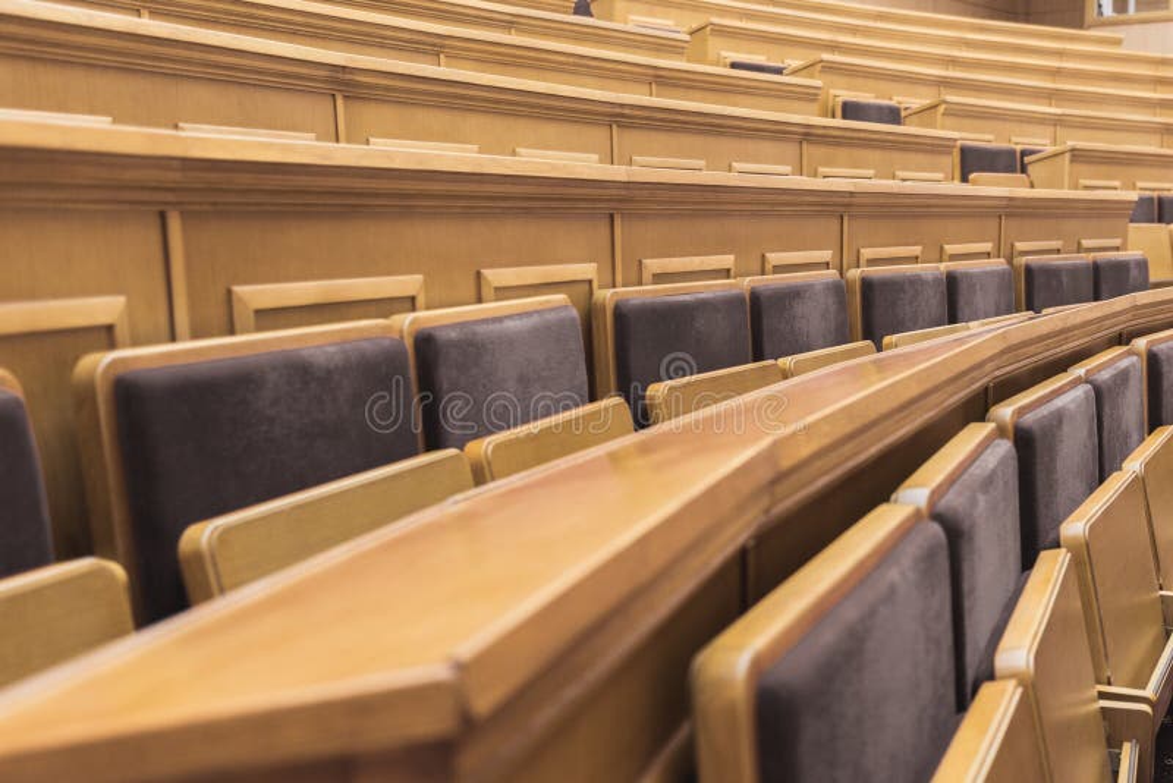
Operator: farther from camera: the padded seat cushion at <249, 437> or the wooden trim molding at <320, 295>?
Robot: the wooden trim molding
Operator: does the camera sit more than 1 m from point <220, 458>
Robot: yes
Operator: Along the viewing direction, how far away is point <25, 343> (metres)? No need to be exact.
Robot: 1.9 m
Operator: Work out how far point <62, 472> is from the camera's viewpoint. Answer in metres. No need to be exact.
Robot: 1.9 m
